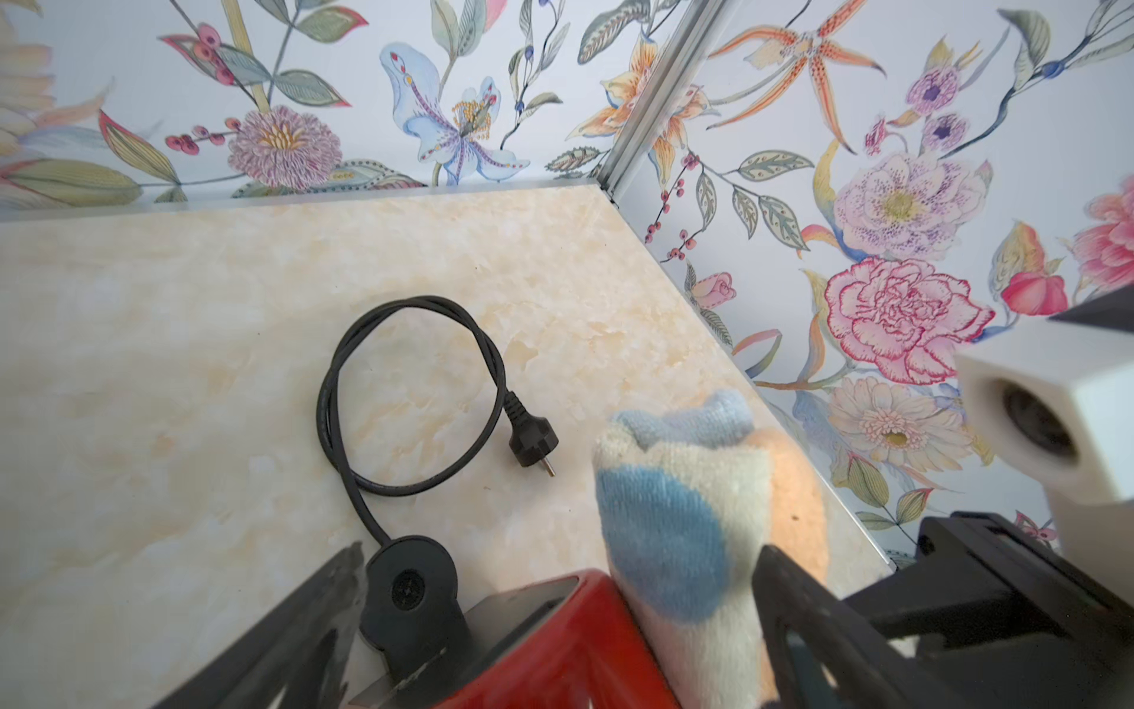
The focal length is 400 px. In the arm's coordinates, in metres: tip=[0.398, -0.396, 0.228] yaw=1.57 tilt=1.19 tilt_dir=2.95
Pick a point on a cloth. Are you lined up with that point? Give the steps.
Cloth: pixel (681, 522)
Going straight down, the gripper lands at: (423, 639)
Error right in the picture ≈ 0.026 m
Error up in the picture ≈ 0.009 m
Picture right, in the arm's axes = (cos(yaw), sin(yaw)) = (cos(1.57), sin(1.57)) = (0.001, 1.000)
Picture up, in the arm's axes = (-sin(yaw), cos(yaw)) = (-1.000, 0.001)
Move = error right × picture right + error up × picture up = 0.026 × (0.001, 1.000) + 0.009 × (-1.000, 0.001) = (-0.009, 0.026) m
Target = tip + move = (0.398, -0.396) + (-0.009, 0.026) = (0.389, -0.370) m
Distance to move = √((-0.009)² + 0.026²) = 0.028 m
Lined up (within 0.02 m)? 0.028 ≥ 0.02, so no
